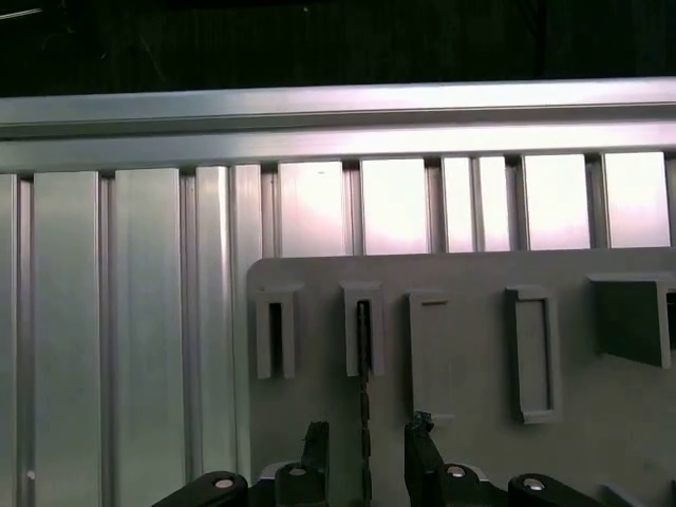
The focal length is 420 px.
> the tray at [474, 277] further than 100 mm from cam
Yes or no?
Yes
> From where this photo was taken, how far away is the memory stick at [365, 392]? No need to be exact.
173 mm
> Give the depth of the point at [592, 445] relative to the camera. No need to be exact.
191 mm
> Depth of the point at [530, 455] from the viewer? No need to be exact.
190 mm
